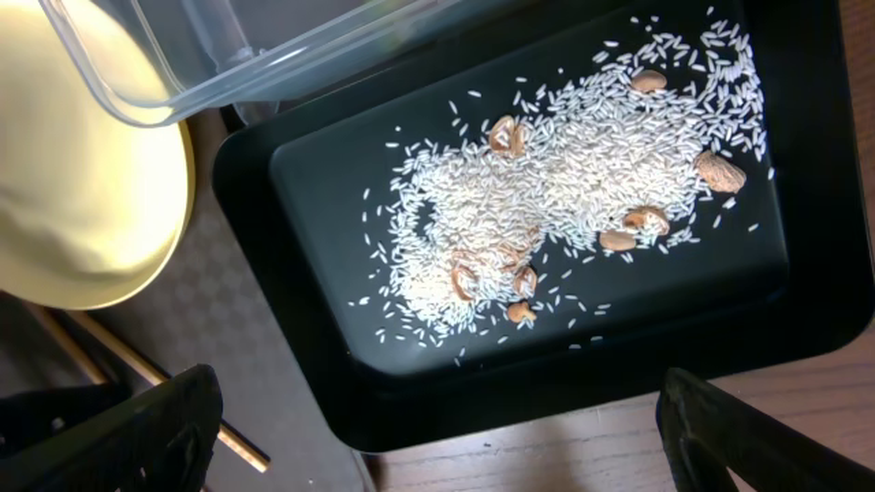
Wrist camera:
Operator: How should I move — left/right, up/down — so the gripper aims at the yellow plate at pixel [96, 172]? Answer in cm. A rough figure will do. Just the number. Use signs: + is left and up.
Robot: (20, 0)
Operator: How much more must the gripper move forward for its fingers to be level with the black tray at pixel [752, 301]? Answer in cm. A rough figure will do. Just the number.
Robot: 13
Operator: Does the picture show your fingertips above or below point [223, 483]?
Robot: above
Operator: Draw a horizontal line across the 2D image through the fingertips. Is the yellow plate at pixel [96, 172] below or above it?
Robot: above
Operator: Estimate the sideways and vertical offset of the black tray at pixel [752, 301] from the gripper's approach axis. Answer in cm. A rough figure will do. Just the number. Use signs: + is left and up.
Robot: (-17, -6)
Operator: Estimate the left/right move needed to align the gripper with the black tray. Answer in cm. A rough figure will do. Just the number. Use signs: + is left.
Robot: -17
